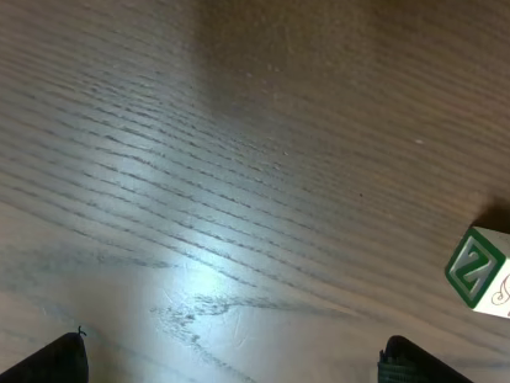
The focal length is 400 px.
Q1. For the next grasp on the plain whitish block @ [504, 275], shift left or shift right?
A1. Right

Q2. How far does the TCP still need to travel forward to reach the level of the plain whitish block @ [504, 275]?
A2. 71 millimetres

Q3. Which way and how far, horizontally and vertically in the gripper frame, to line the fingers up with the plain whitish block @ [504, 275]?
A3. 117 millimetres right, 26 millimetres down

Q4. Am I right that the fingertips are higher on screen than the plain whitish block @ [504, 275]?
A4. No

